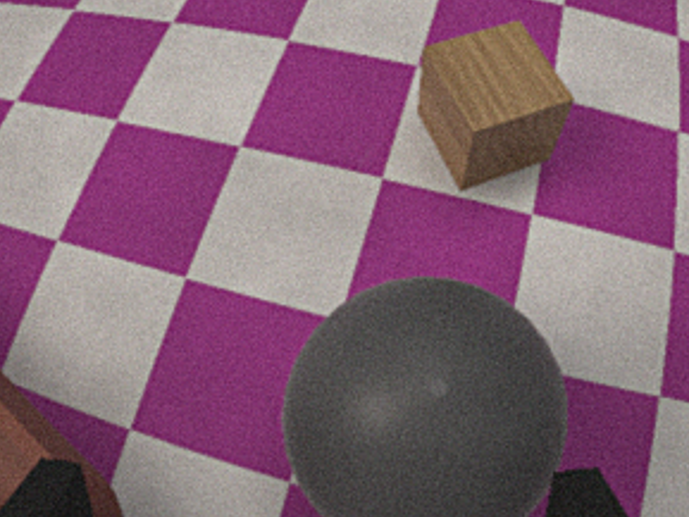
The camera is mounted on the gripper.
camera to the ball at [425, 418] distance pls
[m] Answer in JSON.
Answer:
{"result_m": 0.119}
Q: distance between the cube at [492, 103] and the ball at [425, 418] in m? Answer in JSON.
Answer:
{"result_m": 0.103}
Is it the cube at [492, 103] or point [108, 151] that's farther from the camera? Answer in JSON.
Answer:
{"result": "point [108, 151]"}
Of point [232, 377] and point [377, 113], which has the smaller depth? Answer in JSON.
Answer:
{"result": "point [232, 377]"}
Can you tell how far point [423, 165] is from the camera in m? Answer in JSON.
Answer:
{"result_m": 0.217}
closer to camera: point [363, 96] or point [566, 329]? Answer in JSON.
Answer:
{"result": "point [566, 329]"}
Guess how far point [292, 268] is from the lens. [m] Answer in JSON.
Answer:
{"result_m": 0.205}
